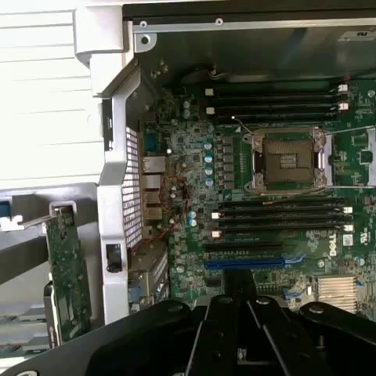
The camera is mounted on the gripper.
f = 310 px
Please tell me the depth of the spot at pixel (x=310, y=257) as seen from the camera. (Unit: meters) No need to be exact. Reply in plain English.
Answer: Looking through the camera, the spot at pixel (x=310, y=257) is about 0.35 m away.
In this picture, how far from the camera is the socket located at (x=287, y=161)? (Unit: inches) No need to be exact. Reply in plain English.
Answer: The socket located at (x=287, y=161) sits 14 in from the camera.
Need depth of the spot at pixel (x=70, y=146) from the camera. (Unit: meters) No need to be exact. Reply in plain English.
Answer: From the viewpoint of this photo, the spot at pixel (x=70, y=146) is 0.39 m away.
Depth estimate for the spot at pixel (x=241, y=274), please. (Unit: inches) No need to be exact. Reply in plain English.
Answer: Seen from the camera, the spot at pixel (x=241, y=274) lies at a depth of 6 in.
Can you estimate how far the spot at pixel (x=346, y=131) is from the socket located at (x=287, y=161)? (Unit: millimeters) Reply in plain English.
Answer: Straight-line distance, the socket located at (x=287, y=161) to the spot at pixel (x=346, y=131): 78 mm.
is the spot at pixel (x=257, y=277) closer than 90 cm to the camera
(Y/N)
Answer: Y.
